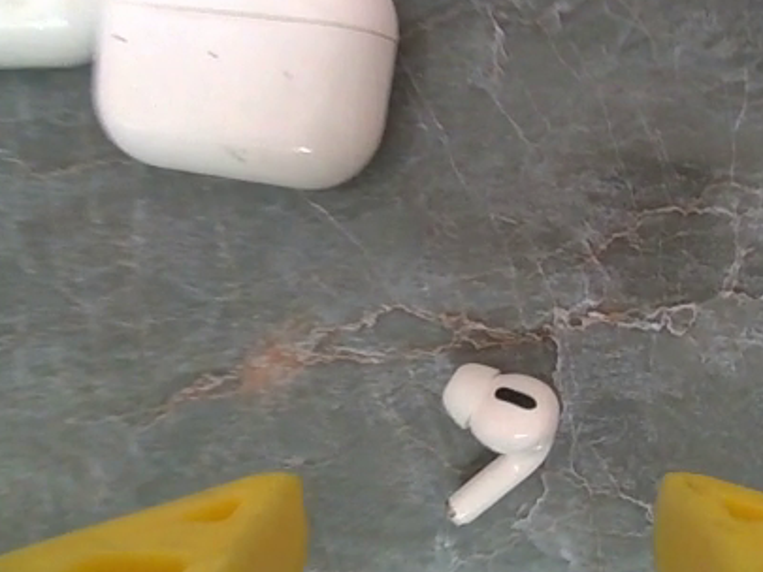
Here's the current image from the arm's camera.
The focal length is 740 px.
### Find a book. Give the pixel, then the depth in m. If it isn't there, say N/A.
N/A

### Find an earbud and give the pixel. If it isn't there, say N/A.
x=502, y=435

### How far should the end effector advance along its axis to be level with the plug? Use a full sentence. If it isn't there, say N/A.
N/A

